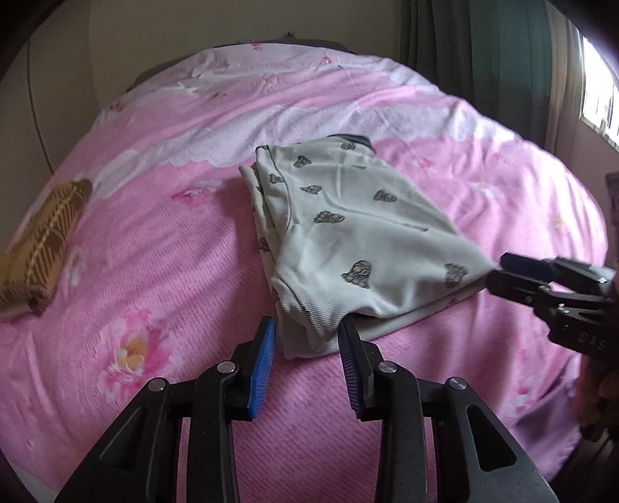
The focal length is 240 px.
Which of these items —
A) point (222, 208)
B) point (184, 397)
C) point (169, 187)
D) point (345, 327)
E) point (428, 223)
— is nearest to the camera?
point (184, 397)

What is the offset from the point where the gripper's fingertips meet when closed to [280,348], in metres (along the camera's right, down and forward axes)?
(-0.016, 0.017, 0.007)

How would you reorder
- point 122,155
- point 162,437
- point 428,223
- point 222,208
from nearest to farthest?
1. point 162,437
2. point 428,223
3. point 222,208
4. point 122,155

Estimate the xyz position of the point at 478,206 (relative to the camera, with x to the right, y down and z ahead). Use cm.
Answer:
(22.9, -7.5, 25.0)

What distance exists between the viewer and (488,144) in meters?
0.370

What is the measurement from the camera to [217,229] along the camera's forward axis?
21.6 cm

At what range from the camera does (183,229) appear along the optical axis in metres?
0.219

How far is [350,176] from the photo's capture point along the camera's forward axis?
0.231 metres

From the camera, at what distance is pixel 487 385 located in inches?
4.79

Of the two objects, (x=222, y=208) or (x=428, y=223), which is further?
(x=222, y=208)

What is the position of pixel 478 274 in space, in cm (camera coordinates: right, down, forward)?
(12.4, 0.8, 13.9)

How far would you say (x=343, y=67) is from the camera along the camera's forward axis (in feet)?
1.655

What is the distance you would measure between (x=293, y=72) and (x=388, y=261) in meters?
0.623

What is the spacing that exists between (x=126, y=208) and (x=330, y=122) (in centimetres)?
35.2

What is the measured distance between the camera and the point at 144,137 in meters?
0.350

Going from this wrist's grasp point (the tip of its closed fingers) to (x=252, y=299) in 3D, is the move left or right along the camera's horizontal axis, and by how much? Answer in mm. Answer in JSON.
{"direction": "left", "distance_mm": 37}

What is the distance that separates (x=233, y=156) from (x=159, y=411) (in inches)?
13.49

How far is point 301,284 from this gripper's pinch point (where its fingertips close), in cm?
2.3

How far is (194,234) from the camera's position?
21.5 cm

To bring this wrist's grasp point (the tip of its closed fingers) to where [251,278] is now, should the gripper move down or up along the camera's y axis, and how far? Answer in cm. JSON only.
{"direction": "up", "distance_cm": 2.3}

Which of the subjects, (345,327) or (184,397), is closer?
(184,397)

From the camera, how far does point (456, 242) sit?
0.157 m

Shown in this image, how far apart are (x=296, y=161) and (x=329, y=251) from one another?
0.461 ft

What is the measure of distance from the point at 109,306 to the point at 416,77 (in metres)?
1.109

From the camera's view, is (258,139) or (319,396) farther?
(258,139)

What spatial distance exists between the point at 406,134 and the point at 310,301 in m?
0.387

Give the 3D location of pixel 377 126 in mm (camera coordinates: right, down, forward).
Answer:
(130, -250, 372)
